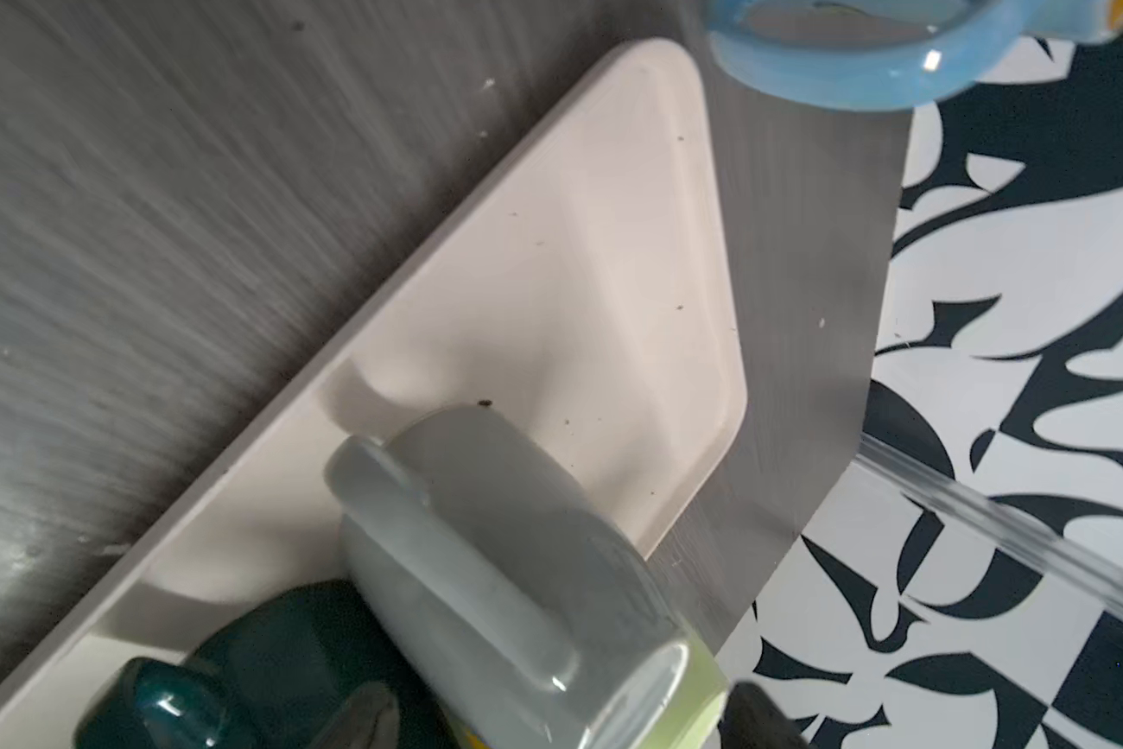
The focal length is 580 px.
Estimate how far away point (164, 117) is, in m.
0.115
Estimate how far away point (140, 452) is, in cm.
14.1
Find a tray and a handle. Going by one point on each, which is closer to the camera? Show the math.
Tray: at (558, 308), depth ≈ 22.0 cm
Handle: at (373, 485), depth ≈ 15.4 cm
Comparison: 15.4 < 22.0
Answer: handle
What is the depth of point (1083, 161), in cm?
39.0
